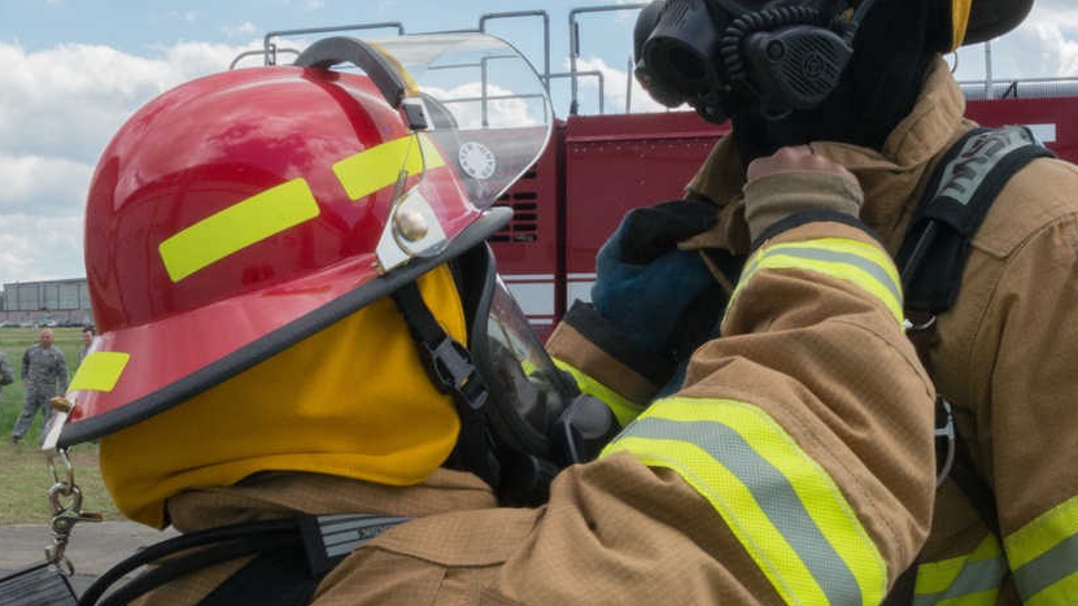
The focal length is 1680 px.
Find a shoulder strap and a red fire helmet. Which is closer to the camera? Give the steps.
Shoulder strap: at (922, 301), depth ≈ 121.8 cm
Red fire helmet: at (288, 208), depth ≈ 102.0 cm
Compare the depths: 102.0 < 121.8
Closer: red fire helmet
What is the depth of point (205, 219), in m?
1.017
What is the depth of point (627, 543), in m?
0.885
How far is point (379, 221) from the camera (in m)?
1.049
